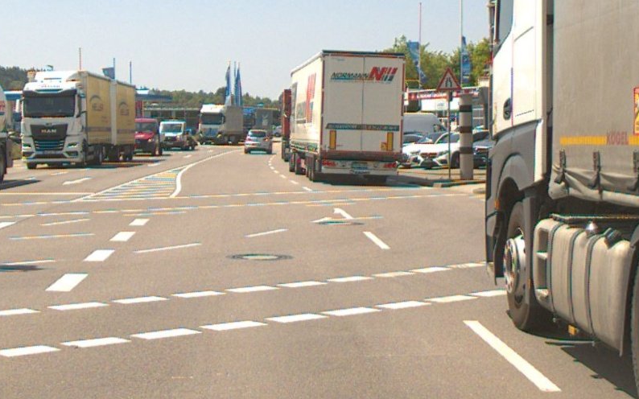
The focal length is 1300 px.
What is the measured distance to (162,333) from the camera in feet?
32.3

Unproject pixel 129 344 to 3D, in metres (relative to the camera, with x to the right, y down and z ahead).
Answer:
(-1.36, 0.98, 9.27)

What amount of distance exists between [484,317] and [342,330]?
1453 millimetres

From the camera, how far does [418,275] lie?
46.4ft

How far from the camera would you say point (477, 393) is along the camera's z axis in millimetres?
7783

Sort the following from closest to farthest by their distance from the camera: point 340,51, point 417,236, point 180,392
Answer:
1. point 180,392
2. point 417,236
3. point 340,51

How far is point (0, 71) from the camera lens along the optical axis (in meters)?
40.6

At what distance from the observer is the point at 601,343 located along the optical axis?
8.04 metres

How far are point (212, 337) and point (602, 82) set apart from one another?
3530 mm

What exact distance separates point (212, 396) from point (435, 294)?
17.5ft

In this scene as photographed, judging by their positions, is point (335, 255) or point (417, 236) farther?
point (417, 236)

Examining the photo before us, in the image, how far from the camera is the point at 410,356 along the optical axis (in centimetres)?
897

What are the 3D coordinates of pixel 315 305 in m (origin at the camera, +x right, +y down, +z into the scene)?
(-0.04, 0.90, 11.67)

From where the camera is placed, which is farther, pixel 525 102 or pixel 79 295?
pixel 79 295

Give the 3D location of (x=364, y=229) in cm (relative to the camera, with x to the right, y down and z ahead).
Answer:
(68, 45, 2026)

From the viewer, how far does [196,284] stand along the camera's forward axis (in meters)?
13.1

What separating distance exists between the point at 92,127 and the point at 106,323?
156 feet

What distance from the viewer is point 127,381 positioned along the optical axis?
7.95 m

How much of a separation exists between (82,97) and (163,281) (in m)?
42.3

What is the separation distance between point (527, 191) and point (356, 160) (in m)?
29.0

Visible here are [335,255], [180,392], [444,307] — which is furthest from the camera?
[335,255]

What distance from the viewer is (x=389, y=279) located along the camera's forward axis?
13.8 m

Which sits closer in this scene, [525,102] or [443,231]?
[525,102]
